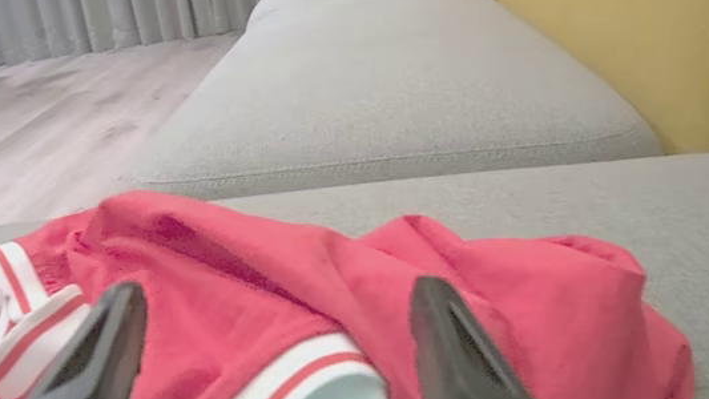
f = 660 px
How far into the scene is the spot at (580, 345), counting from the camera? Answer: The spot at (580, 345) sits about 21.4 centimeters away.
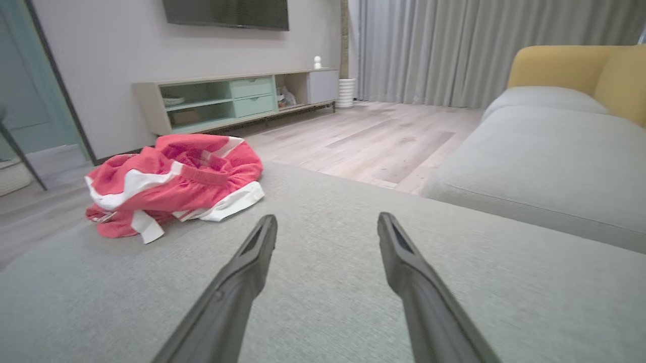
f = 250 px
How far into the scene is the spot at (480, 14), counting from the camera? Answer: The spot at (480, 14) sits about 267.8 centimeters away.
